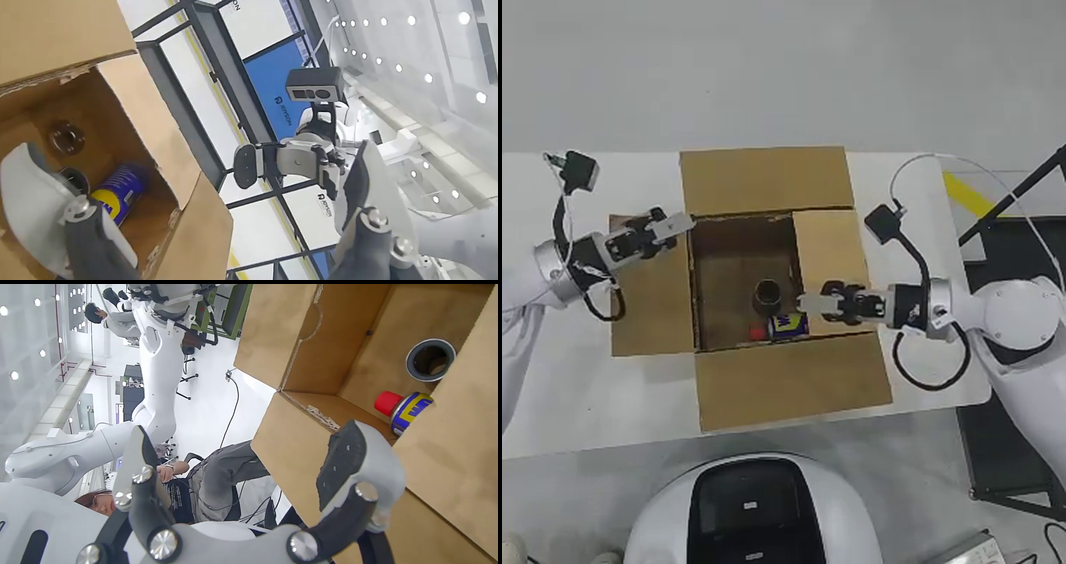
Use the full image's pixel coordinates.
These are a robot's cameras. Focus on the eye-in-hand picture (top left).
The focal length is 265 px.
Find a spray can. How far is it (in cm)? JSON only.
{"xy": [119, 192], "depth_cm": 40.4}
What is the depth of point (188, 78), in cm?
272.0
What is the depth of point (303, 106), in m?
3.111
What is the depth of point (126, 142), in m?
0.466
